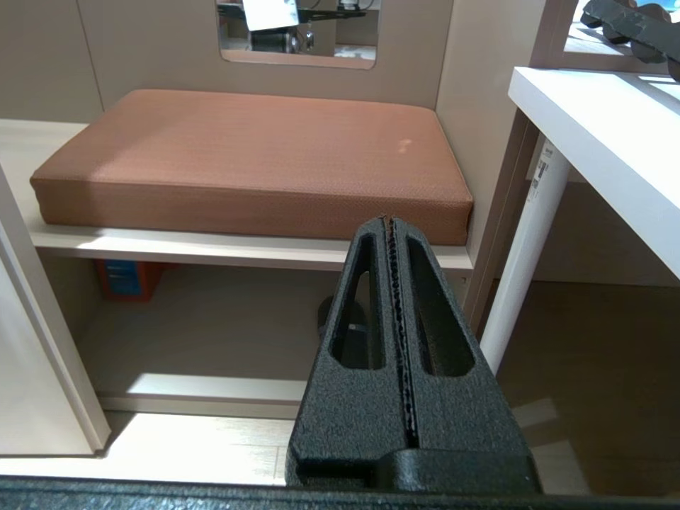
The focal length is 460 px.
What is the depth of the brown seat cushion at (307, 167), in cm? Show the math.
True size ≈ 67.4 cm
Endpoints: (54, 154), (461, 175)
Size in pixels = √((461 - 54)² + (175 - 154)²) = 408 px
Depth = focal length · true size / size in pixels = 460 · 67.4 / 408 = 76.0 cm
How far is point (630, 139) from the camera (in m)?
0.366
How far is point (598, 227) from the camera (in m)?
1.293
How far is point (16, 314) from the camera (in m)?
0.656
